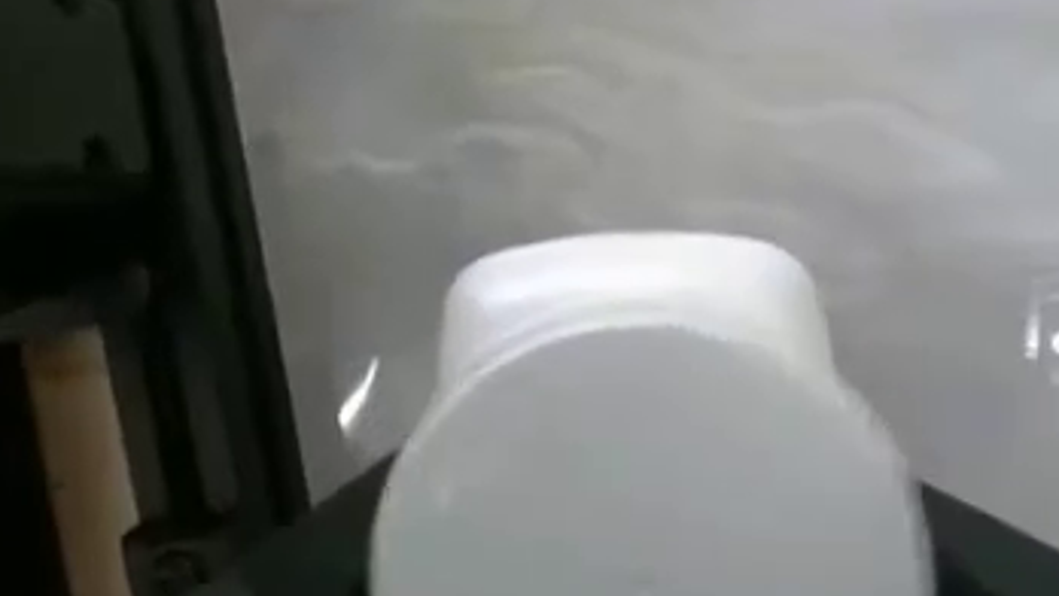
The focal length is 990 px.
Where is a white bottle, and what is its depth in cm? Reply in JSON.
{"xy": [649, 567], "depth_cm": 7.1}
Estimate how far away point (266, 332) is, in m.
0.167
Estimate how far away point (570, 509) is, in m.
0.070
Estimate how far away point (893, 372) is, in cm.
16.9
